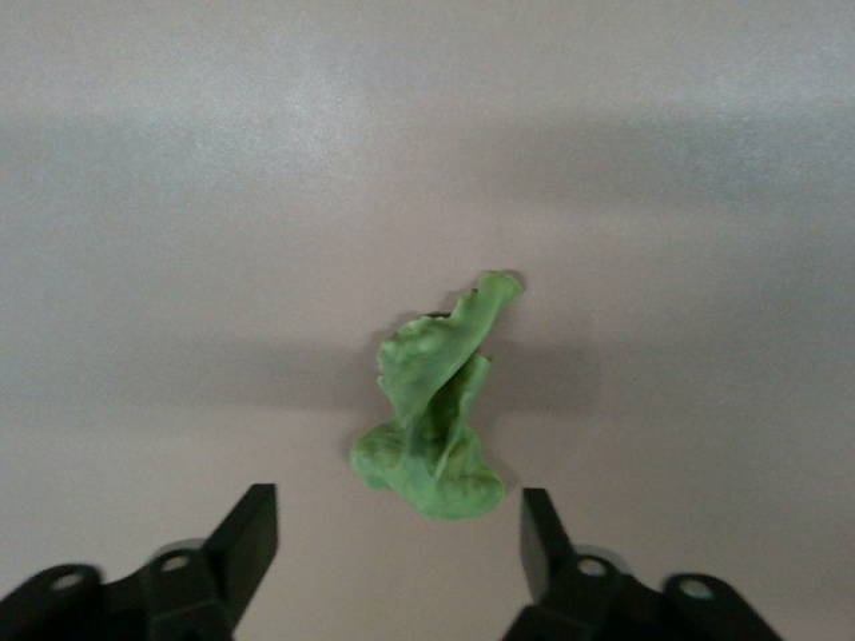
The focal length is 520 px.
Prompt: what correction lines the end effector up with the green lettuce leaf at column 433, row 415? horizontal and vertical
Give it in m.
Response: Right: 0.011 metres and up: 0.018 metres

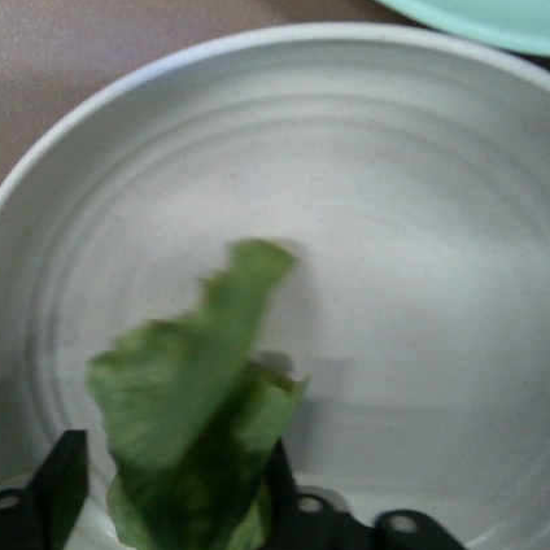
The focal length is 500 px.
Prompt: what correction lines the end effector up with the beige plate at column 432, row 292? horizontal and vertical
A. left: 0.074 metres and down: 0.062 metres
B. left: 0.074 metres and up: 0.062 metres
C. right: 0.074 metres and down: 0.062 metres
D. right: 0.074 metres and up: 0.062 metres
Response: D. right: 0.074 metres and up: 0.062 metres

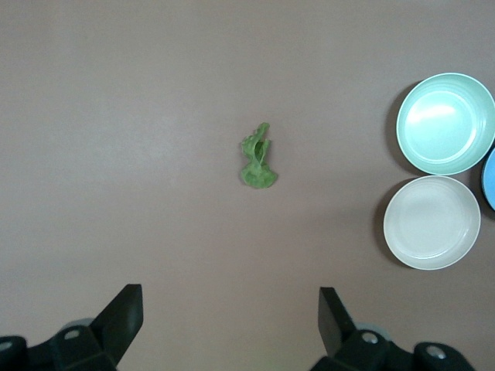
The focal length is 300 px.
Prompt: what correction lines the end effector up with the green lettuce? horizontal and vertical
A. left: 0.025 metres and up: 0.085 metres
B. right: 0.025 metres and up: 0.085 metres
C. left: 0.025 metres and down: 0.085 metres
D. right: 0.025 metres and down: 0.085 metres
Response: B. right: 0.025 metres and up: 0.085 metres

